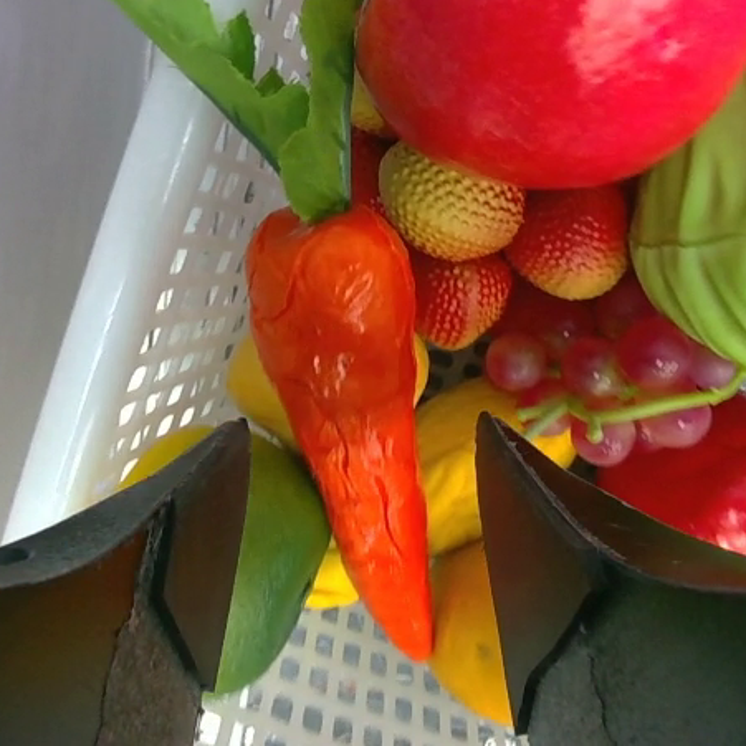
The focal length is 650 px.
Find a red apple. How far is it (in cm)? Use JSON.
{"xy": [558, 52], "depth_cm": 10.2}
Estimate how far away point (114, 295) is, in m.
0.132
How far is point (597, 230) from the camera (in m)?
0.164
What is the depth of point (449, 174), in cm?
14.8
